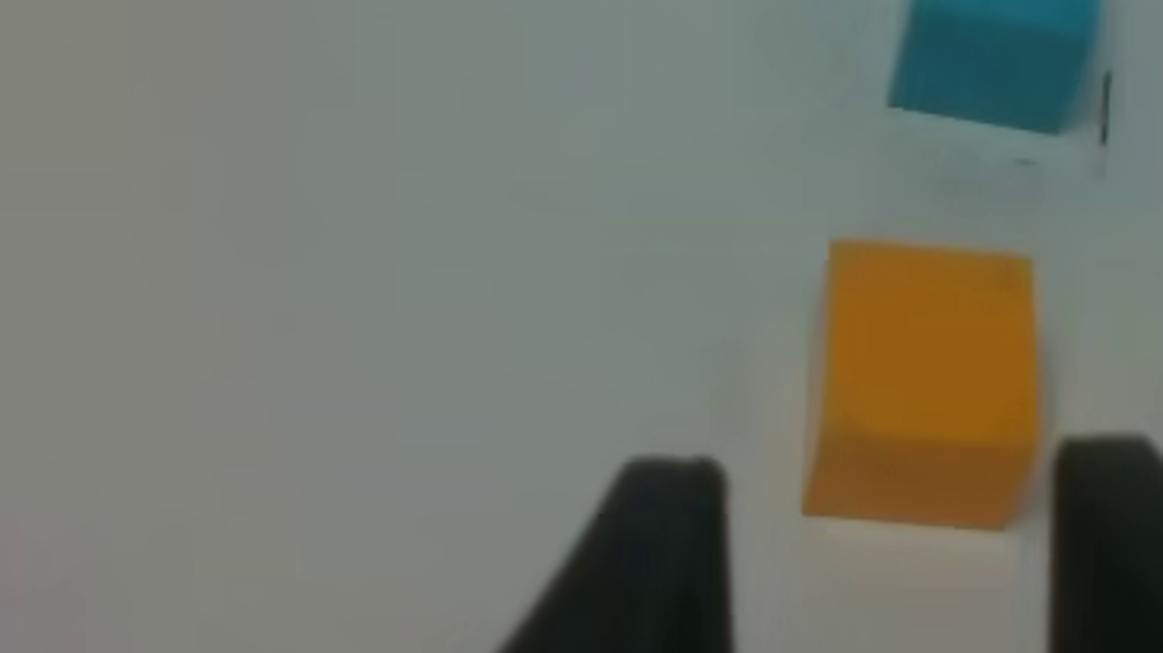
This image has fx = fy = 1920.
1. Would the orange cube at (926, 385) go between two walls 5.9 cm apart?
Yes
2. Please tell me the depth of the blue cube at (999, 4) as seen from the camera. Use cm.
41.0 cm
3. So how far away from us is the orange cube at (926, 385) in this picture in cm?
35.0 cm
